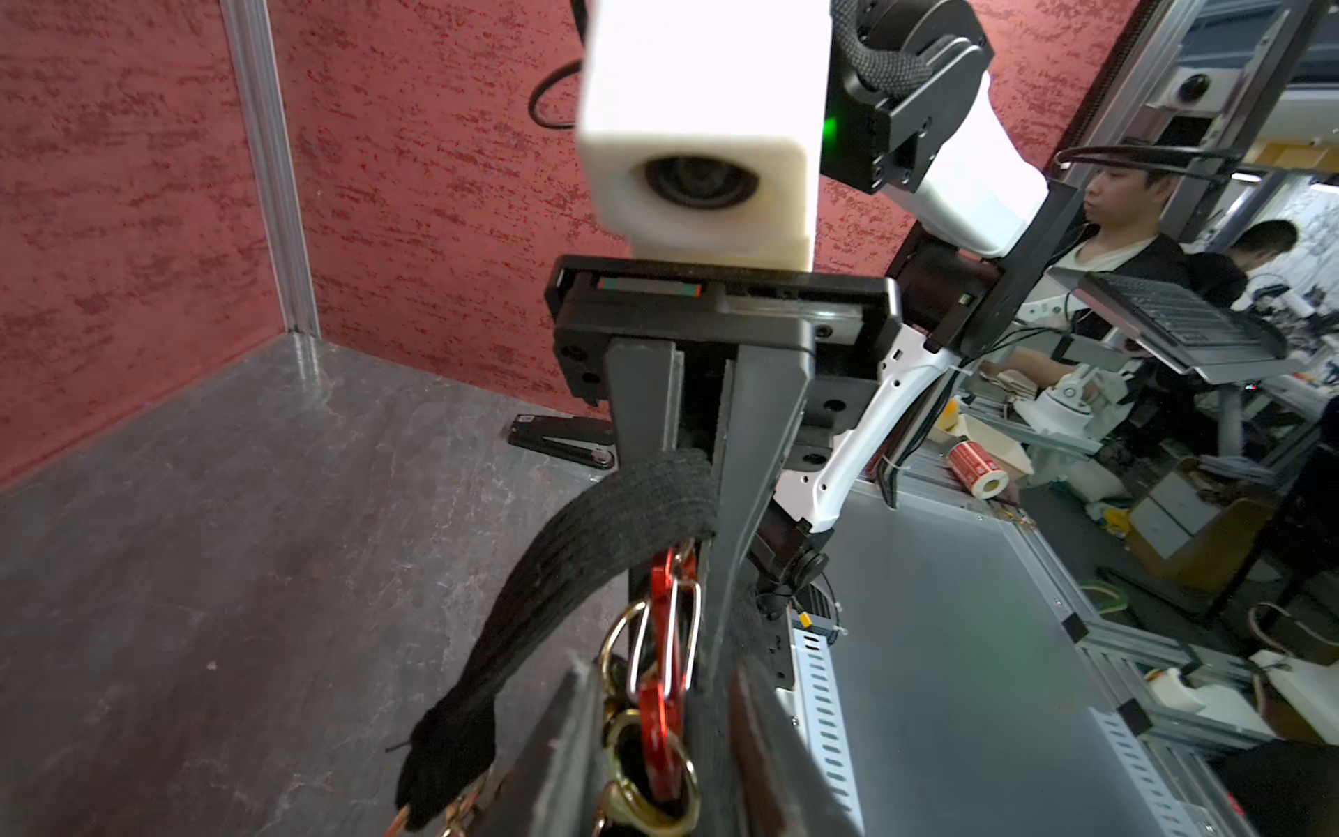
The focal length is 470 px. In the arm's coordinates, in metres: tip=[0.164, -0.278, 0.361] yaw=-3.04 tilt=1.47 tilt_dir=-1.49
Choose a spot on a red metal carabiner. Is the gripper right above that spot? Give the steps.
Red metal carabiner: at (660, 595)
Spot straight below the gripper: below the image
Gap right in the image ≈ -0.002 m
Gap up in the image ≈ 0.016 m
Image right, in the arm's axes = (cos(yaw), sin(yaw)) = (cos(-3.04), sin(-3.04)) = (-0.995, -0.101)
Image up, in the arm's axes = (-sin(yaw), cos(yaw)) = (0.101, -0.995)
Move = gap right × image right + gap up × image up = -0.002 × (-0.995, -0.101) + 0.016 × (0.101, -0.995) = (0.004, -0.016) m
New position = tip + move = (0.164, -0.278) + (0.004, -0.016) = (0.168, -0.294) m
Distance to move = √(0.004² + (-0.016)²) = 0.016 m
Lined up (within 0.02 m)? 0.016 < 0.02, so yes
